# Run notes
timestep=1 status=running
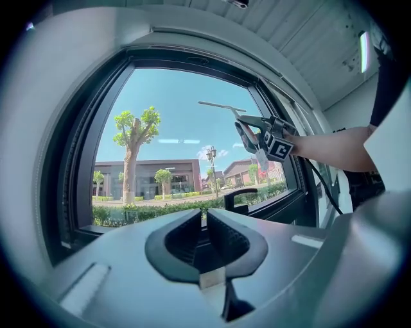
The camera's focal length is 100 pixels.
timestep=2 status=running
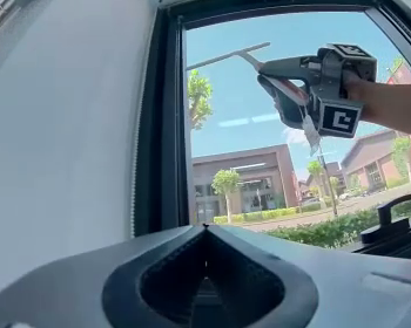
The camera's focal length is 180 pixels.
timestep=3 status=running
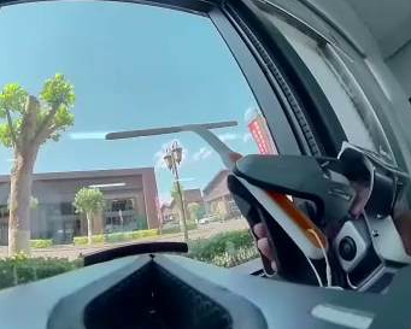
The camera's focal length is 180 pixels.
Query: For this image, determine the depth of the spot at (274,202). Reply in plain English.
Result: The range from the camera to the spot at (274,202) is 6.3 inches.
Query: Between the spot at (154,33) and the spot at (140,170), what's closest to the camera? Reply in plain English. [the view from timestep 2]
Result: Of the two, the spot at (154,33) and the spot at (140,170), the one nearest the camera is the spot at (140,170).
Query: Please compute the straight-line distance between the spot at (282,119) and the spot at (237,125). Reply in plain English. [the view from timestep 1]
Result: The distance of the spot at (282,119) from the spot at (237,125) is about 13.7 inches.
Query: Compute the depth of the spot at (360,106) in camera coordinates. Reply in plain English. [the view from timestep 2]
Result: From the lens, the spot at (360,106) is about 6.4 inches away.
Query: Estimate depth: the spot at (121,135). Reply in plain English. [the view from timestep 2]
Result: Looking through the camera, the spot at (121,135) is about 10.5 inches away.
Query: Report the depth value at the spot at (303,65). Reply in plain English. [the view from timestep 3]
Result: Looking through the camera, the spot at (303,65) is about 16.3 inches away.
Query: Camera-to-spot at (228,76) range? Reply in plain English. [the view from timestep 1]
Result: The spot at (228,76) has a depth from the camera of 17.6 inches.
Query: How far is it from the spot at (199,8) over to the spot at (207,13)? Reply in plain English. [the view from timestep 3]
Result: Straight-line distance, the spot at (199,8) to the spot at (207,13): 1.6 inches.
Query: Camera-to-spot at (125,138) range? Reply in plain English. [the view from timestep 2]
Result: The spot at (125,138) sits 10.8 inches from the camera.
